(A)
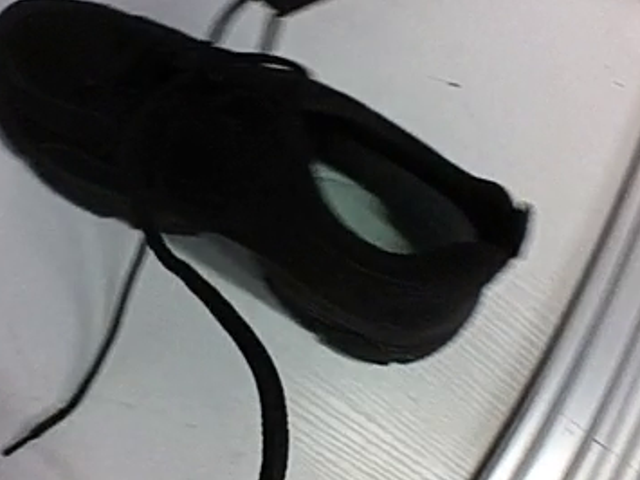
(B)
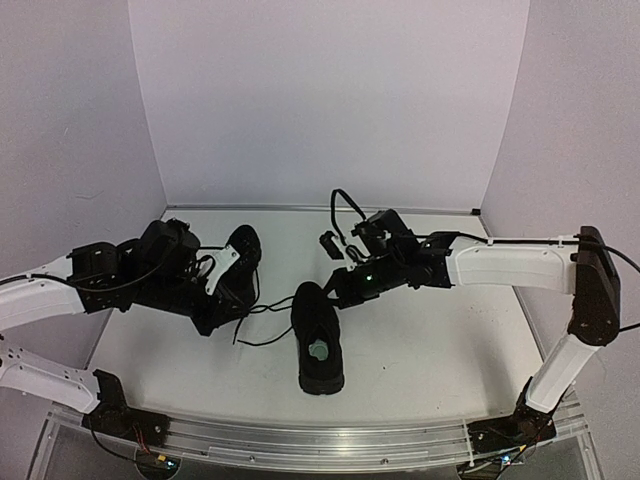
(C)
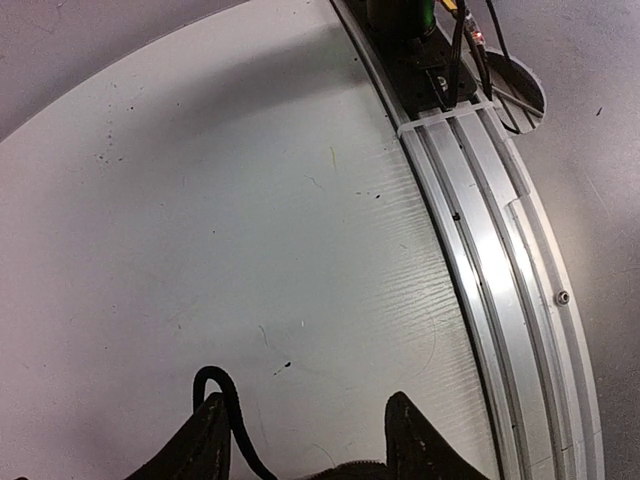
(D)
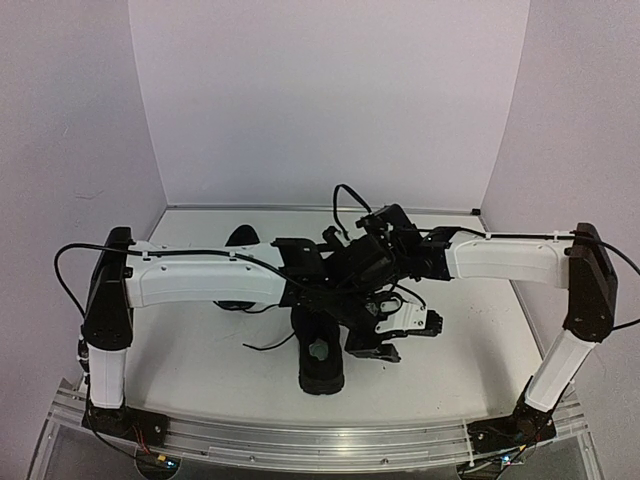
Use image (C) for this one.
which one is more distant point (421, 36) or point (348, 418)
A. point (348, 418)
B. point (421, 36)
B
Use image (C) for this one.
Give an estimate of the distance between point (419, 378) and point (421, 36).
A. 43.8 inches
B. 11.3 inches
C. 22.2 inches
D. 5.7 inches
B
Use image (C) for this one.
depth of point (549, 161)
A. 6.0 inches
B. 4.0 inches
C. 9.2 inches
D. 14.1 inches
C
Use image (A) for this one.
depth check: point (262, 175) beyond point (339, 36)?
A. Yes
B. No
B
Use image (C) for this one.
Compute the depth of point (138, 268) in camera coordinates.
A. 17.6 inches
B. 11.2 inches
B
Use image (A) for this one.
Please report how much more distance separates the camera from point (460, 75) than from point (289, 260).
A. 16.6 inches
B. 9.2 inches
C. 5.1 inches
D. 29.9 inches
C
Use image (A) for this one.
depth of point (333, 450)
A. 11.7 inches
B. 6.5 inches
A
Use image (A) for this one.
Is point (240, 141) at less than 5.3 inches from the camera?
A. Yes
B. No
B
